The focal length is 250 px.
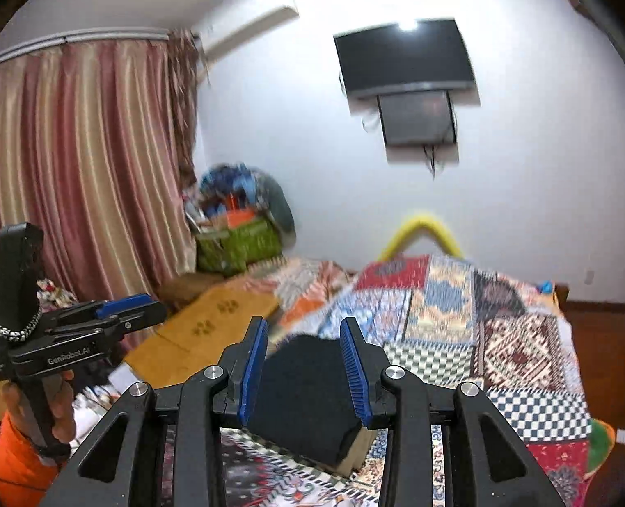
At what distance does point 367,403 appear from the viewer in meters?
0.062

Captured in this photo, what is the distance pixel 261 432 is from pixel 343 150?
1.506 m

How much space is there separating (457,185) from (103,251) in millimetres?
2132

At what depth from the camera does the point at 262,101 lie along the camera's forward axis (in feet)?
5.185

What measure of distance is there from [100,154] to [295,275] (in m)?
1.511

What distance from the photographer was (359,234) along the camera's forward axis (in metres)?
1.652

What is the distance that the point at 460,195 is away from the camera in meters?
1.245

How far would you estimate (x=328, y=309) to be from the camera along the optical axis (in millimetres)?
734

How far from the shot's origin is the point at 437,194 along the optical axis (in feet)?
4.314

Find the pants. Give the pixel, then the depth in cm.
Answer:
(304,397), 37.4 cm

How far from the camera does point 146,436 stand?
44mm

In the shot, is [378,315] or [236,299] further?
[236,299]

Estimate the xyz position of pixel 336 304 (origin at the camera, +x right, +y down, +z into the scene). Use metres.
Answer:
(0.070, 0.148, 0.732)

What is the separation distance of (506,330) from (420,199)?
1.084 metres

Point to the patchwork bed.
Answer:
(513, 340)

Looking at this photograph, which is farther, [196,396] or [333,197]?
[333,197]

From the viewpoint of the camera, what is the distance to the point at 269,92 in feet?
5.023

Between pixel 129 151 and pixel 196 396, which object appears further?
pixel 129 151

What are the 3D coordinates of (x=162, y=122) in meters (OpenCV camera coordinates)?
(-1.160, -1.053, 1.551)
